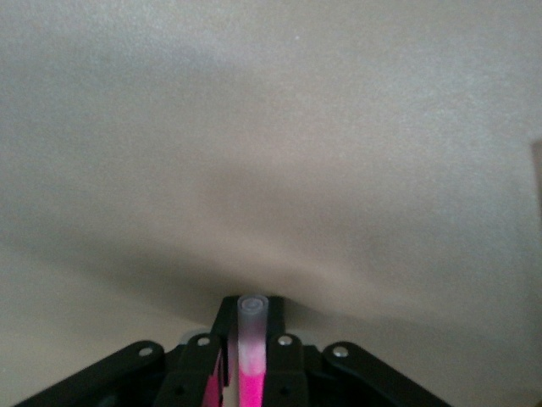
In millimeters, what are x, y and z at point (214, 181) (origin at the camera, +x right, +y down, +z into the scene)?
(-25, -11, 140)

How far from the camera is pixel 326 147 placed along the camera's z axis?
0.13 m

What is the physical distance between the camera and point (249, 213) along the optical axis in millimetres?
143

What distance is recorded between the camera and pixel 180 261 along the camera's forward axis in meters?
0.15

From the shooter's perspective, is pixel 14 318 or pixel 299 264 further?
pixel 14 318

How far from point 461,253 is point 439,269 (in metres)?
0.01

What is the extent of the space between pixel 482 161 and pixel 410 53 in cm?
5.1

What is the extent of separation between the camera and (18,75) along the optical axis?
13.3 cm

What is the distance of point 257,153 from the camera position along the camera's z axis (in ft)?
0.44

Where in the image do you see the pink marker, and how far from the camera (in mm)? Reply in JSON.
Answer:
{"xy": [250, 360], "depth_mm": 152}

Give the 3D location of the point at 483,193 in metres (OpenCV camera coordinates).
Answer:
(0.086, -0.005, 0.133)

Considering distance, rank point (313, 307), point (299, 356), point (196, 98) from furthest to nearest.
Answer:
point (313, 307)
point (196, 98)
point (299, 356)

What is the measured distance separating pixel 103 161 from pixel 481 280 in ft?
0.57

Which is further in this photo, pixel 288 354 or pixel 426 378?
pixel 426 378

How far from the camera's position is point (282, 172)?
13.7 centimetres

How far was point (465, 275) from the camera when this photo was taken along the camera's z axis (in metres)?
0.14

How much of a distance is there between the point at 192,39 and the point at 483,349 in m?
0.19

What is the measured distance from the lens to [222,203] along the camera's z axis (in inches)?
5.60
